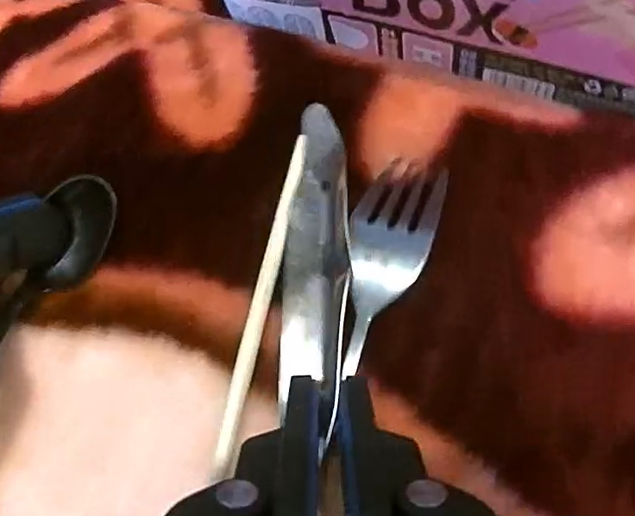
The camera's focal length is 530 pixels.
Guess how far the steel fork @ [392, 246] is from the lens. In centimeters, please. approximately 13.8cm
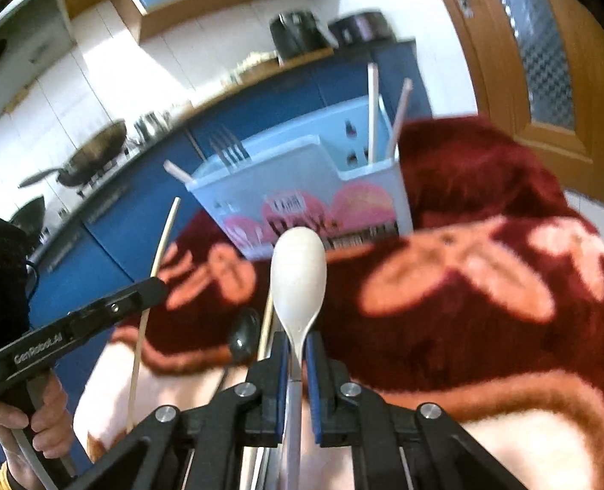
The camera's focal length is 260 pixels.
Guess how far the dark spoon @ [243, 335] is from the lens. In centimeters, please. approximately 18.8cm
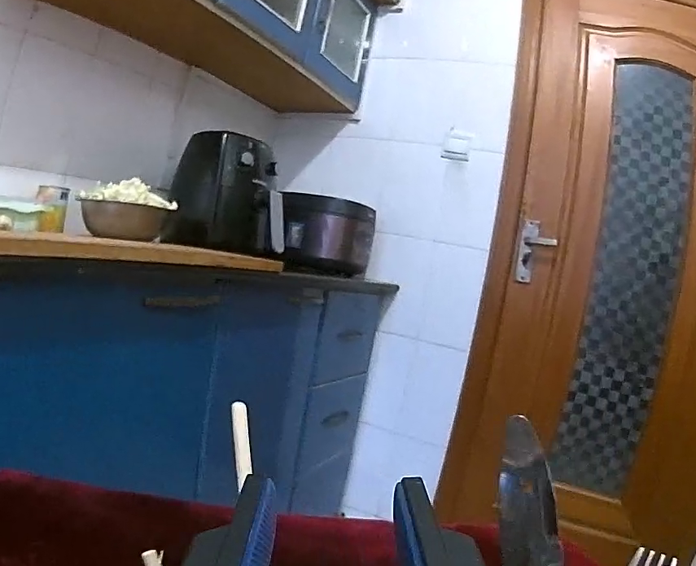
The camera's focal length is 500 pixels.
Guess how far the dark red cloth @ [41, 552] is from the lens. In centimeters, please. approximately 26.9cm
